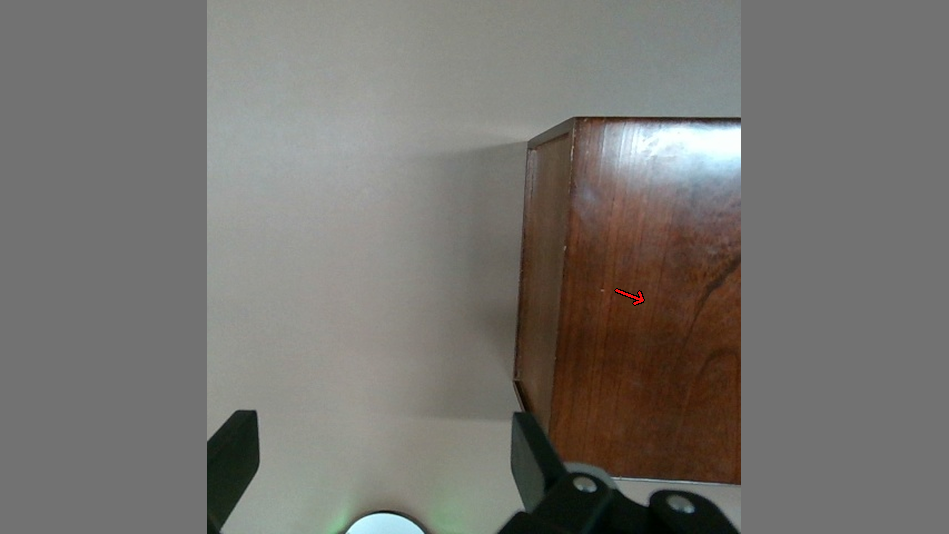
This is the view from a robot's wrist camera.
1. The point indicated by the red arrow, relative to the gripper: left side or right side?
Right
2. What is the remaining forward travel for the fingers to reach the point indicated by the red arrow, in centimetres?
22.7 centimetres
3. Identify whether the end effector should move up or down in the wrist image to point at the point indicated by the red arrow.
Up
